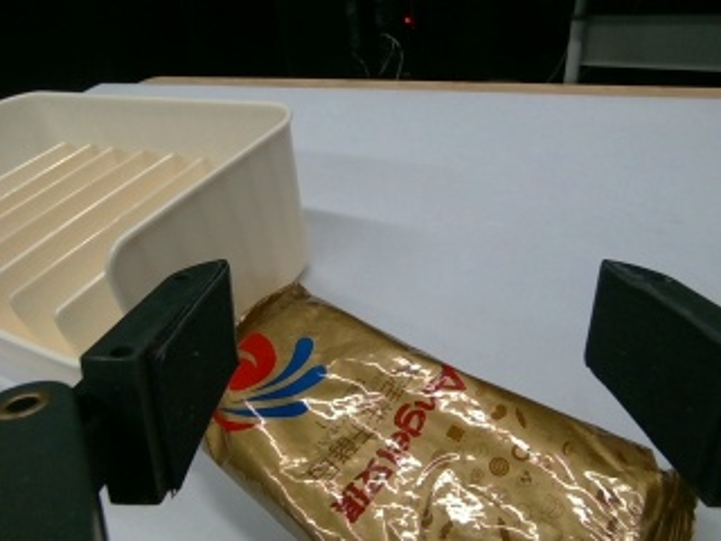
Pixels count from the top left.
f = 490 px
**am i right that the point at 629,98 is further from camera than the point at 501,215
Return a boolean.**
true

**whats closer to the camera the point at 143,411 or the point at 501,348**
point at 143,411

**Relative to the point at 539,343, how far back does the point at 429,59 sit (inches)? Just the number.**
65.0

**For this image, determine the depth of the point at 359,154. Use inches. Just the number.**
15.1

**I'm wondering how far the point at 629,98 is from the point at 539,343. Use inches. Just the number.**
11.0

